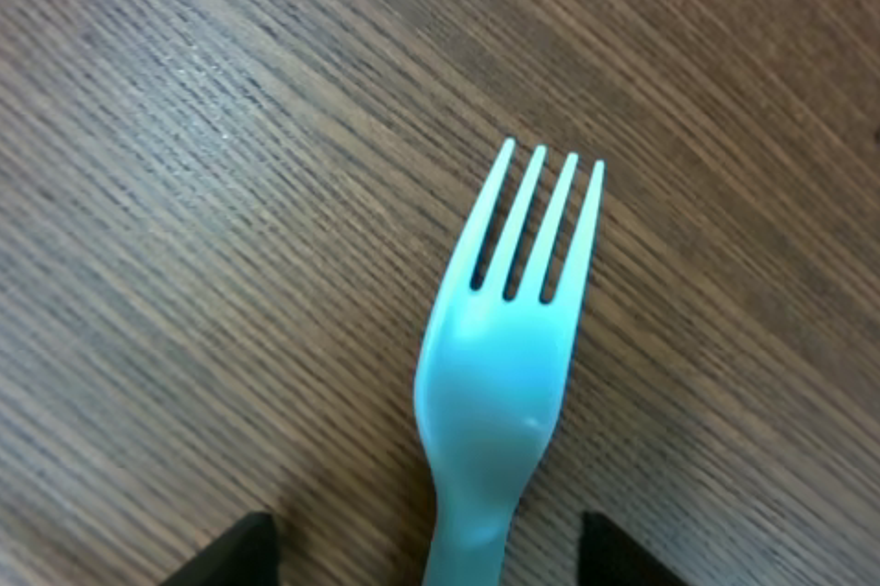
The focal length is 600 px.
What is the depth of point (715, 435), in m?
0.111
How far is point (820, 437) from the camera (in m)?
0.114
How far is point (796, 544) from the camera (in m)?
0.115
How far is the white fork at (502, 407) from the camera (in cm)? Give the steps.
True span ≈ 2.6 cm
Endpoints: (414, 390), (557, 419)
Apparent span = √((557 - 414)² + (419 - 390)²) = 146 px
Depth = focal length · true span / apparent span = 600 · 2.6 / 146 = 10.7 cm
